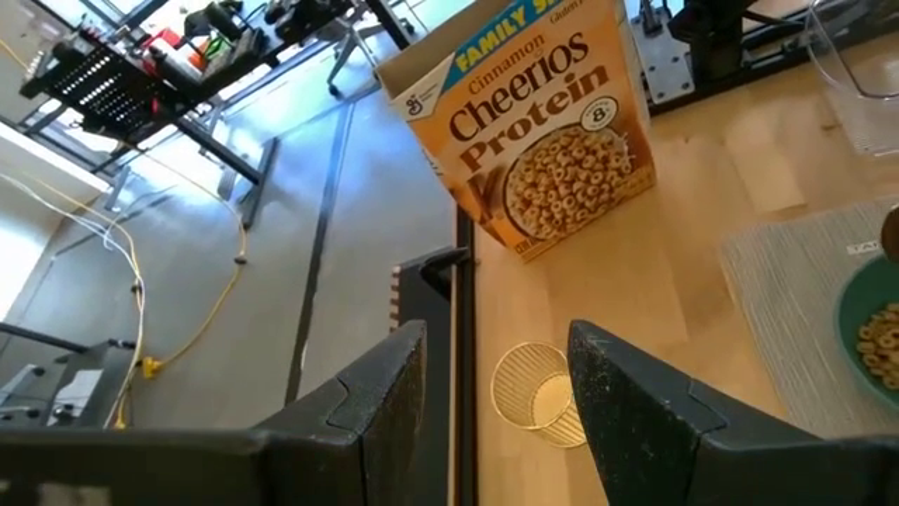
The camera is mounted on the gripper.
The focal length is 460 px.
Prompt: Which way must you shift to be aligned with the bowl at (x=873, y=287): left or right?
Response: Right

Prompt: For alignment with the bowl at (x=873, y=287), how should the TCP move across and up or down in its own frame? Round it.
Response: 33 centimetres to the right; 9 centimetres down

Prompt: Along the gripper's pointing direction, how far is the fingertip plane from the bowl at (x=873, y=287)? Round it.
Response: 24 centimetres

